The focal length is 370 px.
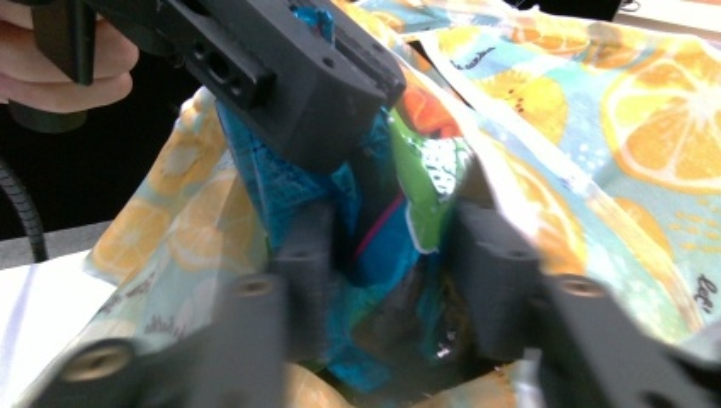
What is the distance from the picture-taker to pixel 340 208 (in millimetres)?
107

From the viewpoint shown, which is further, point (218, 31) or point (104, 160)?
point (104, 160)

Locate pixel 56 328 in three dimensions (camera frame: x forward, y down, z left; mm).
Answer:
(275, 95, 227)

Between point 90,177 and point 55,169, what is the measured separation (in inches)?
3.42

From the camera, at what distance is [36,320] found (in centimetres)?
28.1

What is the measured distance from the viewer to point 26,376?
0.25 metres

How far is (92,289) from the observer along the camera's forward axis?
30.5cm

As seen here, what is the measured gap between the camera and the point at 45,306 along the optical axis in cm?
29.0

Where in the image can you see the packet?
(374, 255)

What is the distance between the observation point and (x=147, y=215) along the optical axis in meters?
0.20

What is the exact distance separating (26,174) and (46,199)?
0.10 metres

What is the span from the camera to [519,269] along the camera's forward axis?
0.236 feet

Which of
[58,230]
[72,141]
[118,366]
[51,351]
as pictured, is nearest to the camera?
[118,366]

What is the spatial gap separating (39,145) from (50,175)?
108 mm

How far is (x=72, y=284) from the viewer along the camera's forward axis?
308mm

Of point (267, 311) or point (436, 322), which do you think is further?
point (436, 322)

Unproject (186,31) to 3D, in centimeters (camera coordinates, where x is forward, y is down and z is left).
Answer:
(7.0, -3.3, 3.3)

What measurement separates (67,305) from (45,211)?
1124 mm
